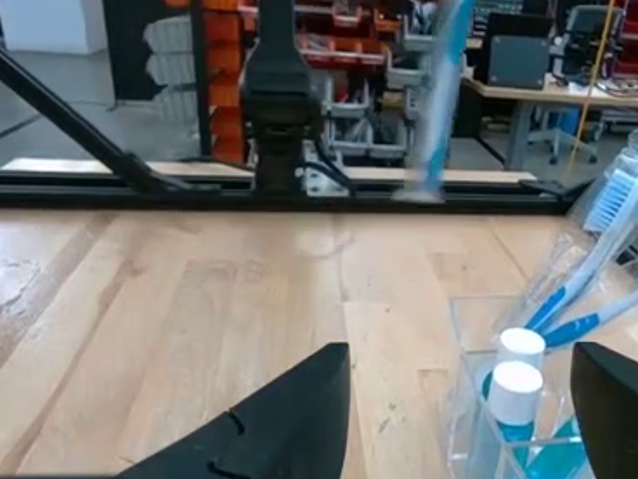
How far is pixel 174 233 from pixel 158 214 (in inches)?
2.13

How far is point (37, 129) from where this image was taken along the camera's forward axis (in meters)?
3.715

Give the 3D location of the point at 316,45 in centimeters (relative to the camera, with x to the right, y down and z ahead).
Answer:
(0.0, -73.1, 218.3)

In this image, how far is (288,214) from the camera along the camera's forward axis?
66.4cm

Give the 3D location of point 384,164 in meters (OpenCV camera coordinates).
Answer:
(0.263, -0.297, 2.218)

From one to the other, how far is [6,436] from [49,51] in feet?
18.908

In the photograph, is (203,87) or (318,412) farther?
(203,87)

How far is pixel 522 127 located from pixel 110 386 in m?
2.434

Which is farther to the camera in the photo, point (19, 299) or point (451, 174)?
point (451, 174)

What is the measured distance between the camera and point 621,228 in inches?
9.89

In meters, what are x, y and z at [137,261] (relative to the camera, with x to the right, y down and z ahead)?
(-0.165, 0.021, 0.551)

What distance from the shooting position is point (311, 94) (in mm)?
621

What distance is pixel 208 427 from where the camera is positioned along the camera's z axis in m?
0.073

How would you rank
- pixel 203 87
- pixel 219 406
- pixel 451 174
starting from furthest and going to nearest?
1. pixel 203 87
2. pixel 451 174
3. pixel 219 406

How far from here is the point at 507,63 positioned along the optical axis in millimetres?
2103

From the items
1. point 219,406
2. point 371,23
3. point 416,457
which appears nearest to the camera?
point 416,457

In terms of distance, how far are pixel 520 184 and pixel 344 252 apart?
30.6 cm

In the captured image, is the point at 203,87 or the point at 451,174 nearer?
the point at 451,174

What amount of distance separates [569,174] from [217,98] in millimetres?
2133

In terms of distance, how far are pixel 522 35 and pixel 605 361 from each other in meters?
2.261

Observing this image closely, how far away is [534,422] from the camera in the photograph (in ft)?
0.805

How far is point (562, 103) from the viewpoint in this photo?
2.111m

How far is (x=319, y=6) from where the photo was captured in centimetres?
214.4
